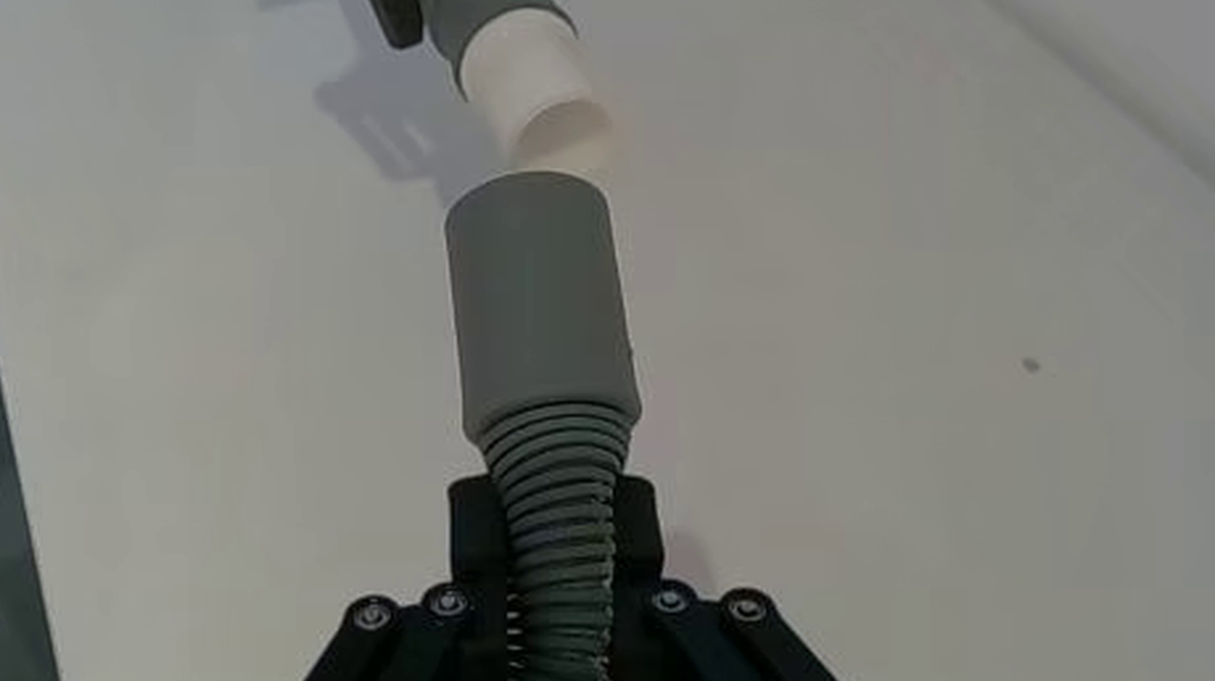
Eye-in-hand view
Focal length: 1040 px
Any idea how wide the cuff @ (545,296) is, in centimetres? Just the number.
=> 2.7
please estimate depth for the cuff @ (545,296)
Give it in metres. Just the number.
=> 0.167
